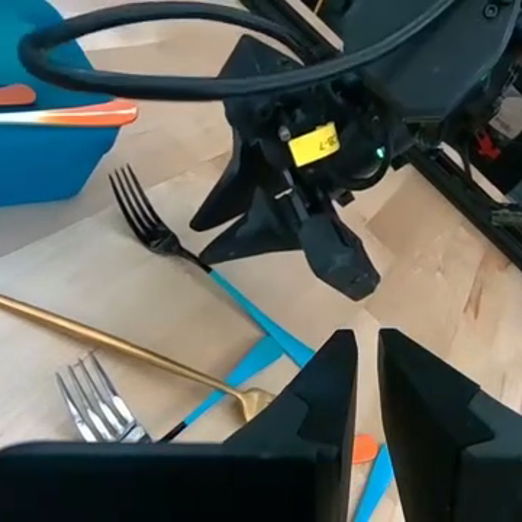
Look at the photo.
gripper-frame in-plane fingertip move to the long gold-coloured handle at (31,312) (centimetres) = 16.6 left, 5.4 down
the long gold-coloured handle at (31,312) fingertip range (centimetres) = 21.7
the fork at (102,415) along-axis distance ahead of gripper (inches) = 4.1
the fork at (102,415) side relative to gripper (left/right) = left
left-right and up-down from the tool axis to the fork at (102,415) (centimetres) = 12.4 left, 10.1 down
